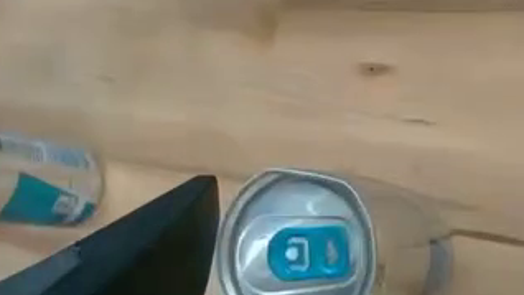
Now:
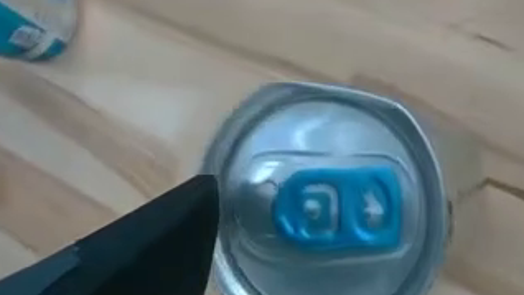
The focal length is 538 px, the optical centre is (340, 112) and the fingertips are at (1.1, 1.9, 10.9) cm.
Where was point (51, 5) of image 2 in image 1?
[81, 176]
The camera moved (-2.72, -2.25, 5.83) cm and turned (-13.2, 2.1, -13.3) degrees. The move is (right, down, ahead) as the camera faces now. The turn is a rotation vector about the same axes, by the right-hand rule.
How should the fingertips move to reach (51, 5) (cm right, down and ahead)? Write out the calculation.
In image 1: (81, 176)
Lens distortion: small
With the camera's turn undone = (81, 176) rotated by (13.2, -2.1, 13.3) degrees = (60, -13)
Parallax in y = -13 - 5 = -18 px
Pixels from centre = -13 - 112 = -125 px
Depth = (focal length · move down - pixels from centre · move ahead) / parallax = (538 · (-2.25) - (-125) · 5.83) / (-18) = (-1210.5 - (-728.75)) / (-18) = -481.75 / (-18) = 26.8 cm
Right of the camera ≈ -14.6 cm
Down from the camera ≈ -5.3 cm
Offset = (right, down, depth) - fingertips = (-14.6, -5.3, 26.8) - (1.1, 1.9, 10.9) = (-15.7, -7.2, 15.9) cm
Between the fingers? no
